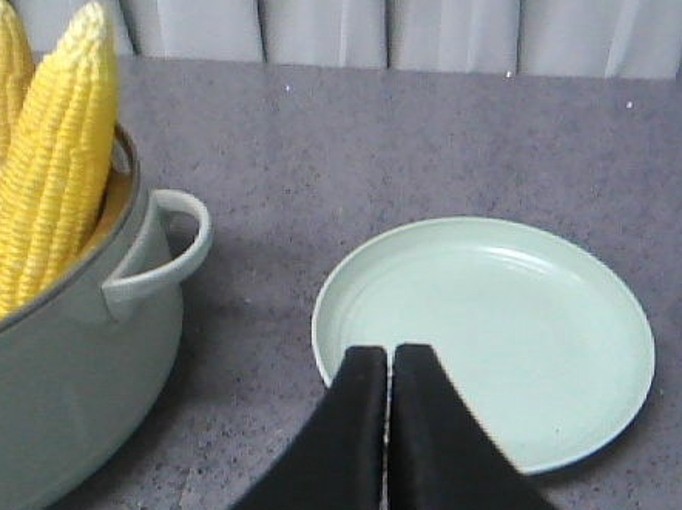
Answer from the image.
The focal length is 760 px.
From the camera's viewpoint, the farther of the green plate at <517, 325> and the spot at <60, 218> is the green plate at <517, 325>.
Comparing how far the spot at <269, 258> and the spot at <465, 330> are from the camera, the nearer is the spot at <465, 330>.
The distance of the spot at <465, 330> from the spot at <417, 193> is about 16 centimetres.
The distance from the camera to the spot at <449, 268> is 51 centimetres.
